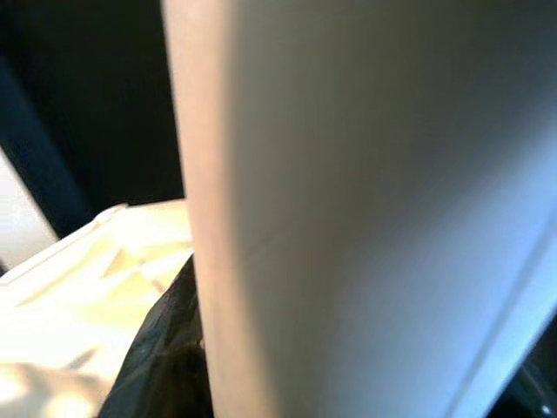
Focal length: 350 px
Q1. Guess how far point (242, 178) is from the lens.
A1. Somewhere near 9.7 centimeters.

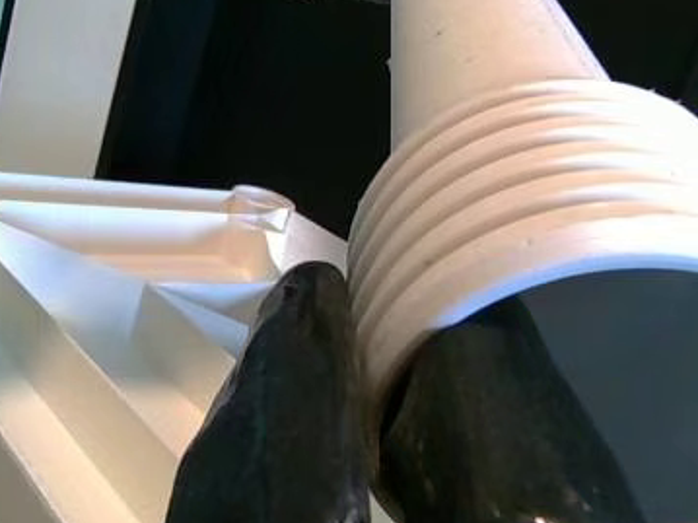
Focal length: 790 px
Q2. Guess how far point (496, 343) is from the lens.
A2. Somewhere near 6.7 centimeters.

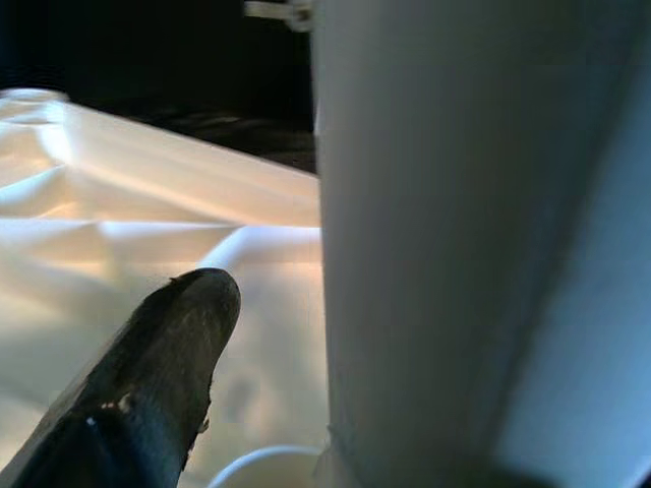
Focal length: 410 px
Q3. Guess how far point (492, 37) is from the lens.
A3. Somewhere near 4.2 centimeters.

